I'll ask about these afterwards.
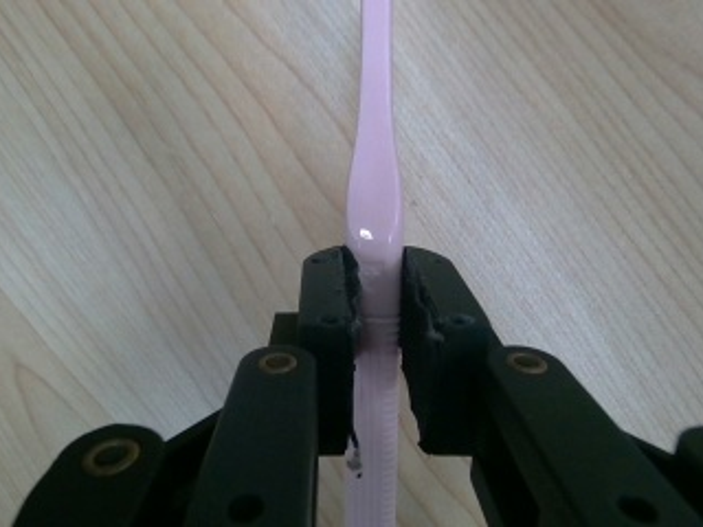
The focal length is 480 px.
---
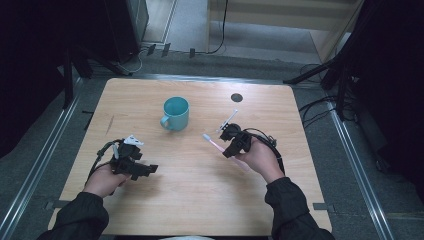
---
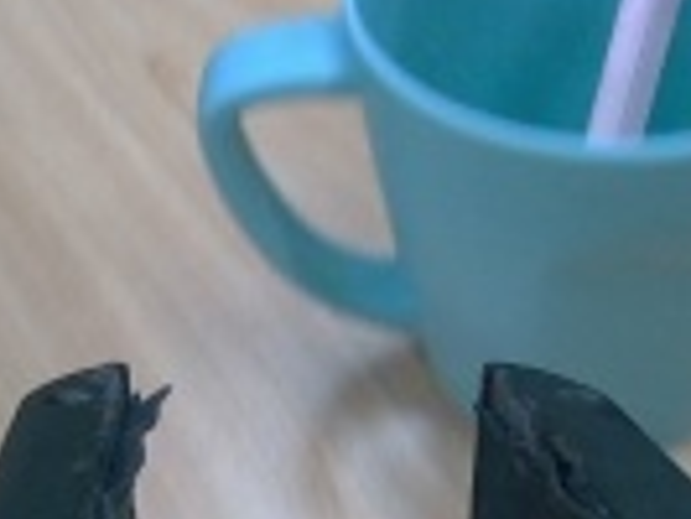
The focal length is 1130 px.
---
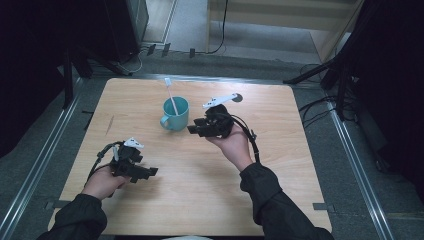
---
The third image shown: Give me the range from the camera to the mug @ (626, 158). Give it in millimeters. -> approximately 166 mm
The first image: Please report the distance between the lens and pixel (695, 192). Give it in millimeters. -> approximately 139 mm
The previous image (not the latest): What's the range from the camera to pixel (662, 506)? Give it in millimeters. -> approximately 78 mm
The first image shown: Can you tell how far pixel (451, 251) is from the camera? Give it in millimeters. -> approximately 142 mm
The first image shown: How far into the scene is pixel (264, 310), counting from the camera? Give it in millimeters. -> approximately 144 mm
